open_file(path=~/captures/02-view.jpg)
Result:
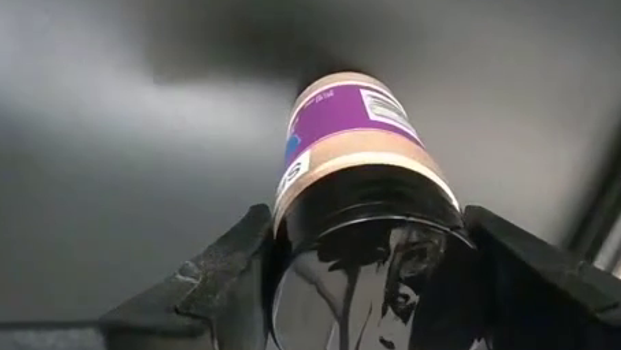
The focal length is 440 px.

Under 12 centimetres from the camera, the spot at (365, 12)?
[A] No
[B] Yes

A

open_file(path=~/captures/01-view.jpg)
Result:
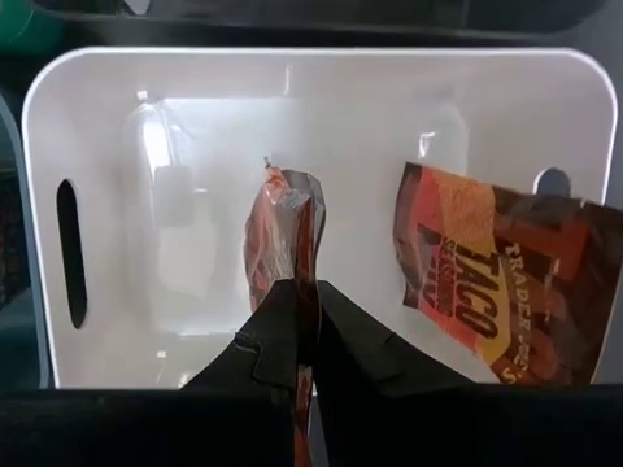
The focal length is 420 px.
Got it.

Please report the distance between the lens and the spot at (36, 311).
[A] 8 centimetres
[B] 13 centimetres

B

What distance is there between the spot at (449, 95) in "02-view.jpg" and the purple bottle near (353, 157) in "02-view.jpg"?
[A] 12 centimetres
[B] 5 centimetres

A

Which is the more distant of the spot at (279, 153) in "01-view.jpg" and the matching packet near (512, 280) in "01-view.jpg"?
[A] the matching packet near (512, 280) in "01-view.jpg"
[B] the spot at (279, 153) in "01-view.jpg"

B

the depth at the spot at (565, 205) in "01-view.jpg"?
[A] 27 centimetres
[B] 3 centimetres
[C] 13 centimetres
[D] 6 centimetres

C

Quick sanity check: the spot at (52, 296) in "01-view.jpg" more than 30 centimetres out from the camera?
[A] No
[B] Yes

A

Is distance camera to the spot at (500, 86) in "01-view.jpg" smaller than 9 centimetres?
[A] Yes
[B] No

B

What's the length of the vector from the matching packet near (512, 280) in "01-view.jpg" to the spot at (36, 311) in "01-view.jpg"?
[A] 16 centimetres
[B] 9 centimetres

A

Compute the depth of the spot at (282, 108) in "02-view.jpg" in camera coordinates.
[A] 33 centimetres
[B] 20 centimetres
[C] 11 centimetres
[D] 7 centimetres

B

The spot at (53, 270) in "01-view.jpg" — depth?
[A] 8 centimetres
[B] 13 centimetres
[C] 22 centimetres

B

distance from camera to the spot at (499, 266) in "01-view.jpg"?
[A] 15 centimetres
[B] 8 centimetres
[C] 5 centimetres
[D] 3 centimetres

A

